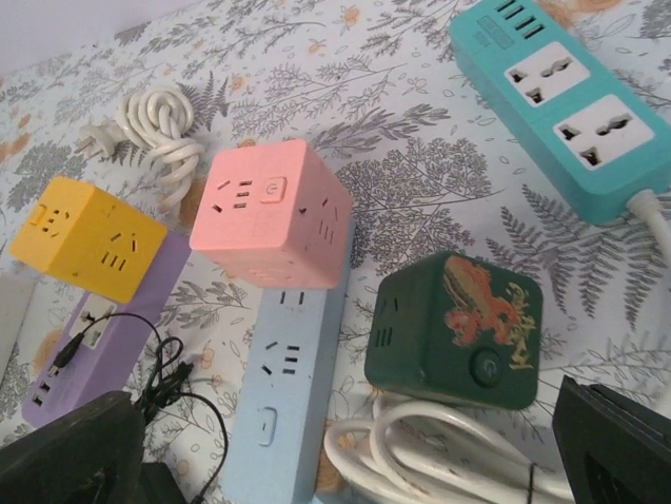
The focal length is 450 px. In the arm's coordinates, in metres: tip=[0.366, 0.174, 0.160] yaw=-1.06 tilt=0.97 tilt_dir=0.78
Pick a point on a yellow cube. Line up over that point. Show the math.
Yellow cube: at (87, 240)
Spot straight below the gripper: (466, 454)
Offset right in the image ≈ -0.201 m
Offset up in the image ≈ 0.117 m
Image right, in the arm's axes = (cos(yaw), sin(yaw)) = (cos(-1.06), sin(-1.06)) = (0.489, -0.872)
Image up, in the arm's axes = (-sin(yaw), cos(yaw)) = (0.872, 0.489)
Move = offset right · image right + offset up · image up = -0.201 · (0.489, -0.872) + 0.117 · (0.872, 0.489) = (0.004, 0.232) m
Goal = tip + move = (0.366, 0.174) + (0.004, 0.232) = (0.370, 0.406) m
Length of the move = √(0.004² + 0.232²) = 0.232 m
Already lined up (within 0.02 m)? 0.232 ≥ 0.02, so no
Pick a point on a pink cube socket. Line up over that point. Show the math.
Pink cube socket: at (270, 230)
Spot straight below the gripper: (466, 454)
Offset right in the image ≈ -0.067 m
Offset up in the image ≈ 0.093 m
Image right, in the arm's axes = (cos(yaw), sin(yaw)) = (cos(-1.06), sin(-1.06)) = (0.489, -0.872)
Image up, in the arm's axes = (-sin(yaw), cos(yaw)) = (0.872, 0.489)
Move = offset right · image right + offset up · image up = -0.067 · (0.489, -0.872) + 0.093 · (0.872, 0.489) = (0.048, 0.104) m
Goal = tip + move = (0.366, 0.174) + (0.048, 0.104) = (0.414, 0.278) m
Length of the move = √(0.048² + 0.104²) = 0.115 m
Already lined up (within 0.02 m)? 0.115 ≥ 0.02, so no
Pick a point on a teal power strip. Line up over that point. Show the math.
Teal power strip: at (602, 146)
Spot straight below the gripper: (466, 454)
Offset right in the image ≈ 0.084 m
Offset up in the image ≈ 0.135 m
Image right, in the arm's axes = (cos(yaw), sin(yaw)) = (cos(-1.06), sin(-1.06)) = (0.489, -0.872)
Image up, in the arm's axes = (-sin(yaw), cos(yaw)) = (0.872, 0.489)
Move = offset right · image right + offset up · image up = 0.084 · (0.489, -0.872) + 0.135 · (0.872, 0.489) = (0.159, -0.007) m
Goal = tip + move = (0.366, 0.174) + (0.159, -0.007) = (0.525, 0.167) m
Length of the move = √(0.159² + (-0.007)²) = 0.159 m
Already lined up (within 0.02 m)? 0.159 ≥ 0.02, so no
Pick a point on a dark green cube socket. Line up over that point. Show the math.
Dark green cube socket: at (456, 325)
Spot straight below the gripper: (466, 454)
Offset right in the image ≈ 0.010 m, ignoring height (the point only appears left of the landing spot because of the viewpoint)
Offset up in the image ≈ 0.043 m
Image right, in the arm's axes = (cos(yaw), sin(yaw)) = (cos(-1.06), sin(-1.06)) = (0.489, -0.872)
Image up, in the arm's axes = (-sin(yaw), cos(yaw)) = (0.872, 0.489)
Move = offset right · image right + offset up · image up = 0.010 · (0.489, -0.872) + 0.043 · (0.872, 0.489) = (0.042, 0.012) m
Goal = tip + move = (0.366, 0.174) + (0.042, 0.012) = (0.408, 0.186) m
Length of the move = √(0.042² + 0.012²) = 0.044 m
Already lined up (within 0.02 m)? 0.044 ≥ 0.02, so no
